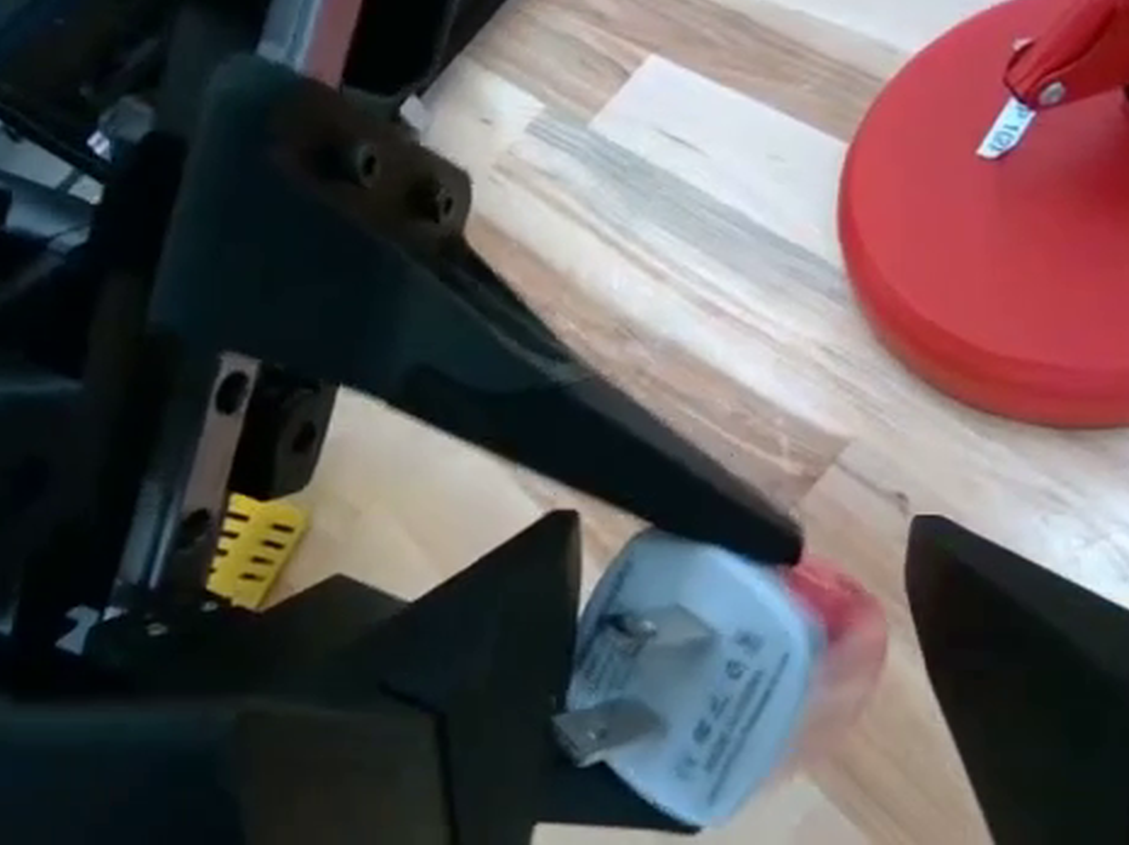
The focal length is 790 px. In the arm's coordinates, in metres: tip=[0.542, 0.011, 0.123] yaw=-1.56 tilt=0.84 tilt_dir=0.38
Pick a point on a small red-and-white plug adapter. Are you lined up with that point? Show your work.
Small red-and-white plug adapter: pixel (710, 666)
Spot straight below the gripper: (750, 546)
Gap right in the picture ≈ 0.000 m
Gap up in the picture ≈ -0.018 m
Picture right, in the arm's axes = (cos(yaw), sin(yaw)) = (cos(-1.56), sin(-1.56)) = (0.011, -1.000)
Picture up, in the arm's axes = (-sin(yaw), cos(yaw)) = (1.000, 0.011)
Move = gap right × picture right + gap up × picture up = 0.000 × (0.011, -1.000) + (-0.018) × (1.000, 0.011) = (-0.018, 0.000) m
Target = tip + move = (0.542, 0.011) + (-0.018, 0.000) = (0.524, 0.011) m
Length of the move = √((-0.018)² + 0.000²) = 0.018 m
Lined up (within 0.02 m)? 0.018 < 0.02, so yes
